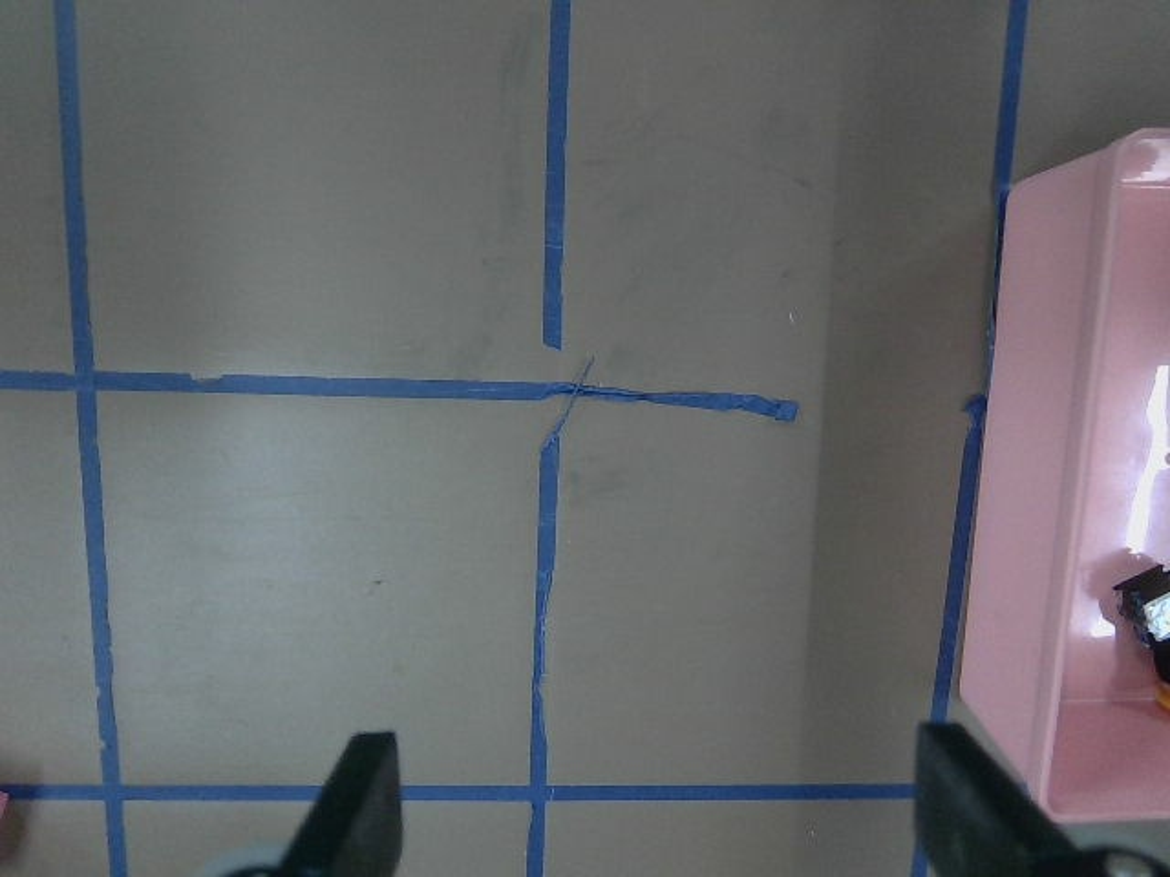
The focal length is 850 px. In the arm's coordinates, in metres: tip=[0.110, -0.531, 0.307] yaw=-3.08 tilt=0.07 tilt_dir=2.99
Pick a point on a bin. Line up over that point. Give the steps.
Bin: at (1070, 457)
Where the gripper would land: (579, 481)
Error right in the image ≈ 0.220 m
Error up in the image ≈ 0.017 m
Image right, in the arm's axes = (cos(yaw), sin(yaw)) = (cos(-3.08), sin(-3.08)) = (-0.998, -0.062)
Image up, in the arm's axes = (-sin(yaw), cos(yaw)) = (0.062, -0.998)
Move = error right × image right + error up × image up = 0.220 × (-0.998, -0.062) + 0.017 × (0.062, -0.998) = (-0.219, -0.031) m
New position = tip + move = (0.110, -0.531) + (-0.219, -0.031) = (-0.109, -0.562) m
Distance to move = √((-0.219)² + (-0.031)²) = 0.221 m
Lined up before moving (within 0.02 m)? 0.221 ≥ 0.02, so no
